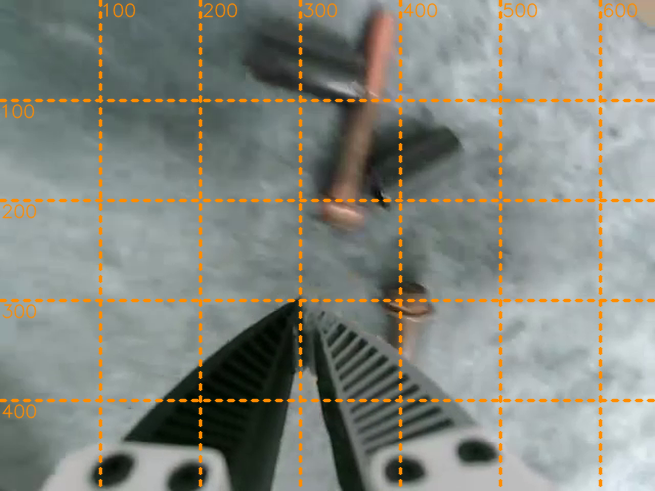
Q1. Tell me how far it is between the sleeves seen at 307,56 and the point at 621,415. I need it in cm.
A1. 22.3 centimetres

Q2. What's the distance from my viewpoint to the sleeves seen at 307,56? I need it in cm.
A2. 15.8 centimetres

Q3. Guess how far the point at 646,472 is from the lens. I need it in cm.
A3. 23.9 centimetres

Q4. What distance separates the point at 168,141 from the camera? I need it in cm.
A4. 16.1 centimetres

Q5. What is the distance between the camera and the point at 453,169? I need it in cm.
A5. 17.8 centimetres

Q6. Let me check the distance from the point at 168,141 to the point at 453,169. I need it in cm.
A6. 10.6 centimetres

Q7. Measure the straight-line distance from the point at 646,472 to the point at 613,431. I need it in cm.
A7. 3.8 centimetres

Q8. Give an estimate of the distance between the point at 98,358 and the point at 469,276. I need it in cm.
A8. 15.0 centimetres

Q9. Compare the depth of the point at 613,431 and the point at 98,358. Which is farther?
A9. the point at 613,431

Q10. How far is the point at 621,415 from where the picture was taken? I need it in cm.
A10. 22.7 centimetres

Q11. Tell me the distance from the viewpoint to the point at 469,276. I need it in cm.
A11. 19.6 centimetres

